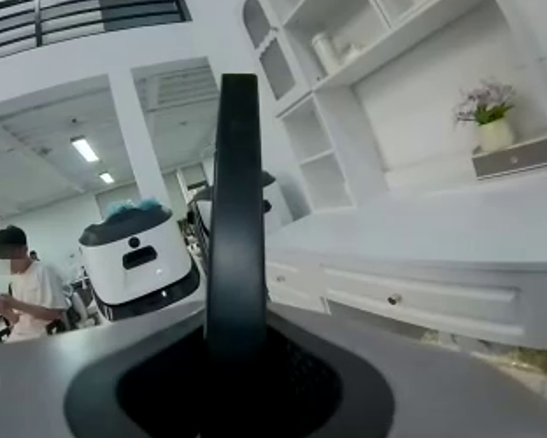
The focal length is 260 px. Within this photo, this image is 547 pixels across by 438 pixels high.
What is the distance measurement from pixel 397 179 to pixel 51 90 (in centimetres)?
264.8

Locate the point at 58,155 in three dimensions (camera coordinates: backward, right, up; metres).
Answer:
(-3.426, -3.516, 0.941)

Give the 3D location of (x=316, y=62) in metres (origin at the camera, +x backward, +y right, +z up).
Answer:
(-0.976, 0.193, 0.641)

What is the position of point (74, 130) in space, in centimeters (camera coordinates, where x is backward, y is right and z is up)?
(-289.4, -273.3, 114.4)

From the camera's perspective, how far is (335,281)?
2.326ft

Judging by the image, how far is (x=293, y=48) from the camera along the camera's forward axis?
0.933 m

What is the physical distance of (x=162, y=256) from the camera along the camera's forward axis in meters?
1.219

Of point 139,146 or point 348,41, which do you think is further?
point 139,146

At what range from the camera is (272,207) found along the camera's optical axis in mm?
1610

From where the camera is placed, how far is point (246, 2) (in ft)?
3.304

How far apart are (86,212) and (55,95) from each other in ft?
12.973

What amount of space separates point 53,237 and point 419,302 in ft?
20.861

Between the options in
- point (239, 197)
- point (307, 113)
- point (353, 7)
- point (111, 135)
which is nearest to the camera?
point (239, 197)

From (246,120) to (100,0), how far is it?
132.24 inches

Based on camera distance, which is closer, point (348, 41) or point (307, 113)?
point (348, 41)

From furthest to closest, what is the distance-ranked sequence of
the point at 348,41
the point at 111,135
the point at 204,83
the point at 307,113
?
the point at 111,135, the point at 204,83, the point at 307,113, the point at 348,41

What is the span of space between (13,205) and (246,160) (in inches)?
264.82

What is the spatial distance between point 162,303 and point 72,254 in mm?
5092

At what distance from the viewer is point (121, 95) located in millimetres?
1854

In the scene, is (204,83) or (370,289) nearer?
(370,289)

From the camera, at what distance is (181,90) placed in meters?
3.161

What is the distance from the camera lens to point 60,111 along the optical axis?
2336 millimetres

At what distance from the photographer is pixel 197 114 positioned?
4.284m
